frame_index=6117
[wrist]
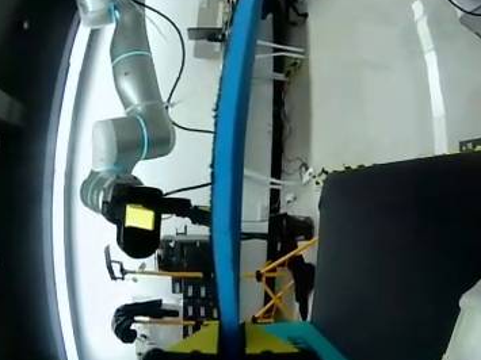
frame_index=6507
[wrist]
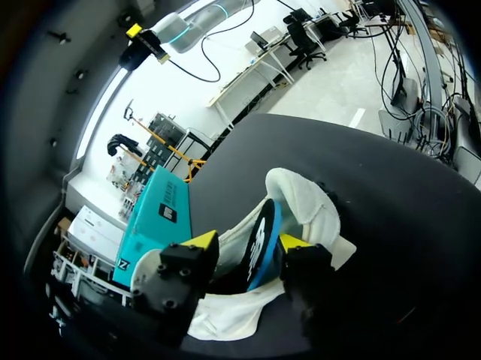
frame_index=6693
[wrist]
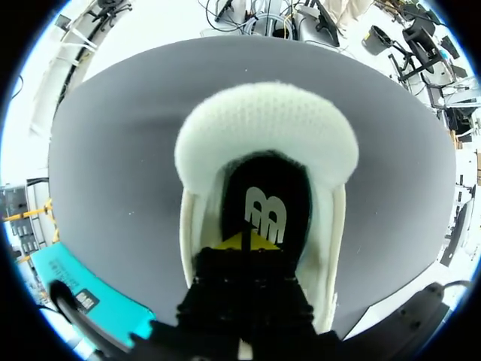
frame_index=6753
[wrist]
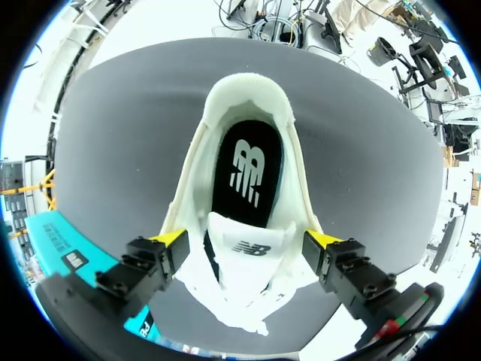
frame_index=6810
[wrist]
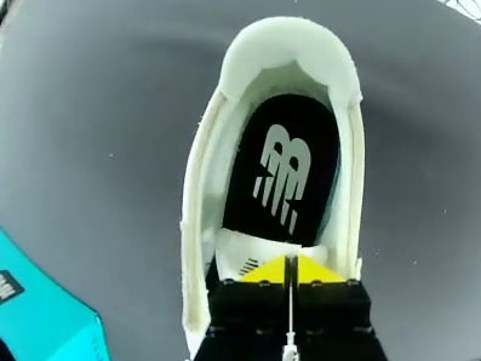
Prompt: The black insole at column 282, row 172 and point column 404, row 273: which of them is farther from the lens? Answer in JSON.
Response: {"result": "point column 404, row 273"}

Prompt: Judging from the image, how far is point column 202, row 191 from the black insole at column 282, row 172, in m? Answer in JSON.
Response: {"result_m": 0.05}

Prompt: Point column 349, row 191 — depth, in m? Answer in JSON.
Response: {"result_m": 0.10}

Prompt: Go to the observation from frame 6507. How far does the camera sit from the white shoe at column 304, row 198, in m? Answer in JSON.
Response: {"result_m": 0.10}

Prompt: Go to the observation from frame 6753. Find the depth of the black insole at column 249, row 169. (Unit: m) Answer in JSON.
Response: {"result_m": 0.13}

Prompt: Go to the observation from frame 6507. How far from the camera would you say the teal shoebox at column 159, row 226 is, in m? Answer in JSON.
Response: {"result_m": 0.33}

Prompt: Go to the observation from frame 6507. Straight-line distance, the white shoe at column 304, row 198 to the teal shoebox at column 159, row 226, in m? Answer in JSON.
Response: {"result_m": 0.35}

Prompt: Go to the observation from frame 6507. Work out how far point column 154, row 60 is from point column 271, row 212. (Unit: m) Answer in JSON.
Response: {"result_m": 3.32}

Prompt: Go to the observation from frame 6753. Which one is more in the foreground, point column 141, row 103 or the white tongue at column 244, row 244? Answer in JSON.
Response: {"result": "white tongue at column 244, row 244"}

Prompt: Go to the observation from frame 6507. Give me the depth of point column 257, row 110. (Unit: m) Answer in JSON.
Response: {"result_m": 2.80}

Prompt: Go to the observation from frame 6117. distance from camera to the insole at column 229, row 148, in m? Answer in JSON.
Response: {"result_m": 0.08}

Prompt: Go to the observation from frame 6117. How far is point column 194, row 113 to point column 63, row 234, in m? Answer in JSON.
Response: {"result_m": 1.98}

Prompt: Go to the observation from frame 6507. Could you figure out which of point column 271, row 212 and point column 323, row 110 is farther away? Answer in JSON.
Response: {"result": "point column 323, row 110"}

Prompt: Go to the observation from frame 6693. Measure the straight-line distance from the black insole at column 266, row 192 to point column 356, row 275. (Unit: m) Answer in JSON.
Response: {"result_m": 0.19}

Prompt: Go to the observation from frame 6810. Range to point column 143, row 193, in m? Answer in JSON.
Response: {"result_m": 0.21}

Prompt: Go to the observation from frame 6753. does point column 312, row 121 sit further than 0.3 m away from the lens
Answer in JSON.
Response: {"result": false}

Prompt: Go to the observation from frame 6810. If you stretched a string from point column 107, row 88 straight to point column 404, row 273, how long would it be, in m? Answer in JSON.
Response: {"result_m": 0.31}

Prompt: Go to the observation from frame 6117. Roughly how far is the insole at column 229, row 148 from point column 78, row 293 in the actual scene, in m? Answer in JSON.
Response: {"result_m": 3.57}

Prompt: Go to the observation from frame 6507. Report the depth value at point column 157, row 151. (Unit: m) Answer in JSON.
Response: {"result_m": 2.41}

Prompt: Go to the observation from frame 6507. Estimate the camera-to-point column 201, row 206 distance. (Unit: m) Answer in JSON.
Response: {"result_m": 0.45}

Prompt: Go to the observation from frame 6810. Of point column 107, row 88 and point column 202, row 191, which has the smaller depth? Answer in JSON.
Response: {"result": "point column 202, row 191"}

